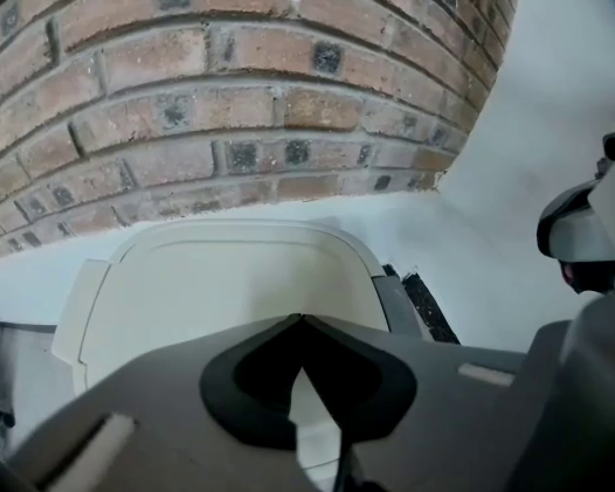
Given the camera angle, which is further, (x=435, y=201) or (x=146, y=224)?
(x=435, y=201)

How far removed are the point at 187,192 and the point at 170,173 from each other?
37mm

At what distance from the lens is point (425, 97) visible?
20.5cm

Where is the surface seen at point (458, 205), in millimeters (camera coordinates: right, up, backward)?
(429, 107, -405)

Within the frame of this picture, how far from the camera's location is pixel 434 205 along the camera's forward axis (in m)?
0.429

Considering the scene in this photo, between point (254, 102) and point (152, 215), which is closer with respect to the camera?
point (254, 102)

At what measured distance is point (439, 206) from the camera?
1.419 ft

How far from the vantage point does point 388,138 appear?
0.257m

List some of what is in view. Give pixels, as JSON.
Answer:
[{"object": "lid", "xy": [232, 279]}]

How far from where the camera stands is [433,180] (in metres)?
0.411

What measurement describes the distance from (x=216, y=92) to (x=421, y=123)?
0.333 meters

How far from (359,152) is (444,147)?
0.846 ft

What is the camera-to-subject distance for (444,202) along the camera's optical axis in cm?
43.7

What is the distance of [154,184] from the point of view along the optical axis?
17.6 centimetres

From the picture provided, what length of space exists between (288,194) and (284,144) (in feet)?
0.291

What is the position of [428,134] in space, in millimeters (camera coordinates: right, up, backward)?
(246, 217, -276)

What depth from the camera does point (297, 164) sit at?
0.792 feet

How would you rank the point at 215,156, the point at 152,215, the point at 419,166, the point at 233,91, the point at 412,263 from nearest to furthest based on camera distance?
the point at 233,91
the point at 215,156
the point at 152,215
the point at 419,166
the point at 412,263
